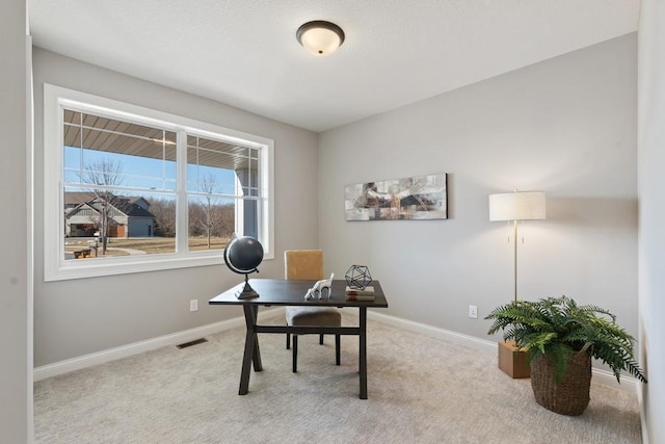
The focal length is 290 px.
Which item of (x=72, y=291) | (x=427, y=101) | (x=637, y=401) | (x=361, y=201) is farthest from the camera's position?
(x=361, y=201)

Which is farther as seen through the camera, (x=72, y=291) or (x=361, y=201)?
(x=361, y=201)

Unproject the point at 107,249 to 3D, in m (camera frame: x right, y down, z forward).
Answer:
(-2.15, 0.26, 2.76)

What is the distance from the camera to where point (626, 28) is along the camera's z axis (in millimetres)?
2084

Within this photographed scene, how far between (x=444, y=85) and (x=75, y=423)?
13.2 feet

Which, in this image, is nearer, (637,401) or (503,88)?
(637,401)

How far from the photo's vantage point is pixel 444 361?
2.61 metres

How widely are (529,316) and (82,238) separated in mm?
3713

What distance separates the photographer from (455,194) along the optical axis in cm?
307

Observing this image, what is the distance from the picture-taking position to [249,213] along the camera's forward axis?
387cm

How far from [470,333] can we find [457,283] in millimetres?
503

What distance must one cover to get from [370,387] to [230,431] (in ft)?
3.32

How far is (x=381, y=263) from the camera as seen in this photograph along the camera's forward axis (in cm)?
370

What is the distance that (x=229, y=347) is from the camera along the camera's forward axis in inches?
114

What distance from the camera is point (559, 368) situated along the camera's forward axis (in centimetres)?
172

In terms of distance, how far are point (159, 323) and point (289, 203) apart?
2.12 meters

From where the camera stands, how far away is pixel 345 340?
10.1ft

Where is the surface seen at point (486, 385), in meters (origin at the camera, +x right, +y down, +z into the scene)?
(1.18, 1.25, 2.22)

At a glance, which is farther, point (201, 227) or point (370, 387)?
point (201, 227)

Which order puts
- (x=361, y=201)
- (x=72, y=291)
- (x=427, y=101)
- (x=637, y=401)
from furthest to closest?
1. (x=361, y=201)
2. (x=427, y=101)
3. (x=72, y=291)
4. (x=637, y=401)

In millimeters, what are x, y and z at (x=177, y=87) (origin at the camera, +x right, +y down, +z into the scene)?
(-1639, -1415, 3047)

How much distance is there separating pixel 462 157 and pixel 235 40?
93.3 inches

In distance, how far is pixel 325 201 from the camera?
14.4ft
